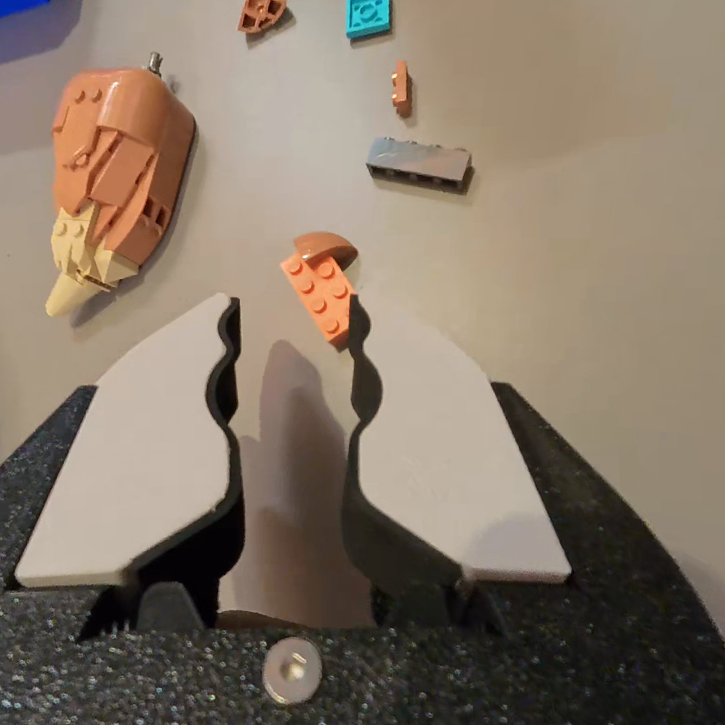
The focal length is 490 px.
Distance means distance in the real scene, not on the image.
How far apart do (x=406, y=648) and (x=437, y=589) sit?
10 mm

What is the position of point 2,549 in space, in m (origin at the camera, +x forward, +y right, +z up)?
(0.061, -0.048, -0.025)

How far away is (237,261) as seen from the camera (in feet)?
0.578

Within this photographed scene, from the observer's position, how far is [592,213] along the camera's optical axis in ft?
0.501

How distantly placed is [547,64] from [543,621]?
0.165m

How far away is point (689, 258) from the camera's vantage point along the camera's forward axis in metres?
0.146

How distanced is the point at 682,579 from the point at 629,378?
84 millimetres

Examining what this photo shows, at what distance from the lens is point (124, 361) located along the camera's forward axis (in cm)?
9.4

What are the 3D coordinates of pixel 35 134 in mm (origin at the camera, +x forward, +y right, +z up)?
(211, -157, 110)

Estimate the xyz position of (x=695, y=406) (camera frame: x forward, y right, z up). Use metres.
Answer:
(0.140, 0.083, -0.010)

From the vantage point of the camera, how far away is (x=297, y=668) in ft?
0.177

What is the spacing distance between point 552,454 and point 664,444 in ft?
0.236

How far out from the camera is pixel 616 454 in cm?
14.2

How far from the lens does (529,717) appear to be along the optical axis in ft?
0.168

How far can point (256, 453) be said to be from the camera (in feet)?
0.533

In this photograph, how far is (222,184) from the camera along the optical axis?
0.183 meters
